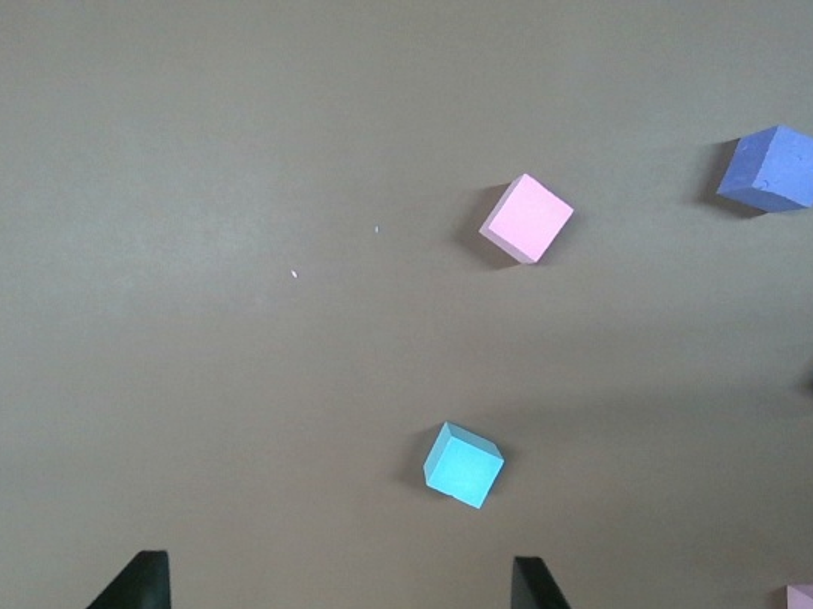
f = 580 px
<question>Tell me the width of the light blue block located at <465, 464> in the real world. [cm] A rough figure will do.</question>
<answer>I'd estimate 7 cm.</answer>
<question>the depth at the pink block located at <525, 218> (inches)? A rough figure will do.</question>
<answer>The depth is 22 in.</answer>
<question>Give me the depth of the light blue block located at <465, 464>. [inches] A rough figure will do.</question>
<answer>Looks like 24 in.</answer>
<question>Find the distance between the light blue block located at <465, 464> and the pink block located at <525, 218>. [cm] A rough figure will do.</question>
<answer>25 cm</answer>
